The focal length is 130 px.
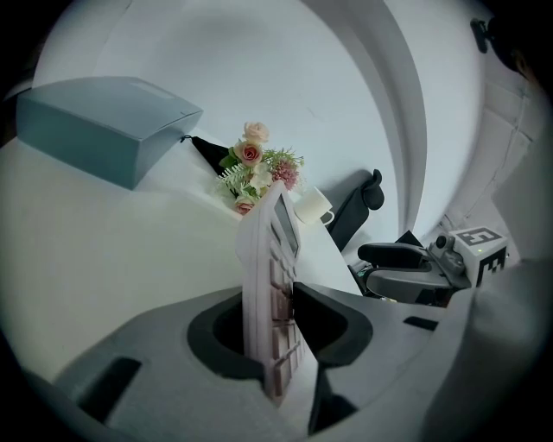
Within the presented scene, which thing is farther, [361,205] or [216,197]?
[361,205]

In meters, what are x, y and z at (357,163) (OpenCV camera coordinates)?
(0.439, -0.299, 0.608)

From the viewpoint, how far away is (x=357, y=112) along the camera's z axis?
410mm

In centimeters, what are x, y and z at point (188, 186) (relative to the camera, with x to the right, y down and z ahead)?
(-12.6, -4.6, 16.4)

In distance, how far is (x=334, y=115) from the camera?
41.4cm

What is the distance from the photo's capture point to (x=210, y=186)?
0.20 meters

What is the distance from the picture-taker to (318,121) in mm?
426

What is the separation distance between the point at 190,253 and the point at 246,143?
161 millimetres

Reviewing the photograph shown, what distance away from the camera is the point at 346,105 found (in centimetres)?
38.7

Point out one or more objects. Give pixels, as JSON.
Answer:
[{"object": "calculator", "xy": [275, 284]}]

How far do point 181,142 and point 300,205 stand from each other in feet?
1.11

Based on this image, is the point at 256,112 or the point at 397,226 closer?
the point at 256,112

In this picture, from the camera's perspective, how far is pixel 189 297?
0.09m

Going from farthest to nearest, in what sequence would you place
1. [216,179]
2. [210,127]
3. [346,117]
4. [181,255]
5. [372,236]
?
1. [372,236]
2. [346,117]
3. [210,127]
4. [216,179]
5. [181,255]

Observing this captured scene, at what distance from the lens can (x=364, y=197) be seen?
661 mm

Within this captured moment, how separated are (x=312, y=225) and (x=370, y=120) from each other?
22.65 inches

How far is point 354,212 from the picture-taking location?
2.220ft

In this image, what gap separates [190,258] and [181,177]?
0.13 meters
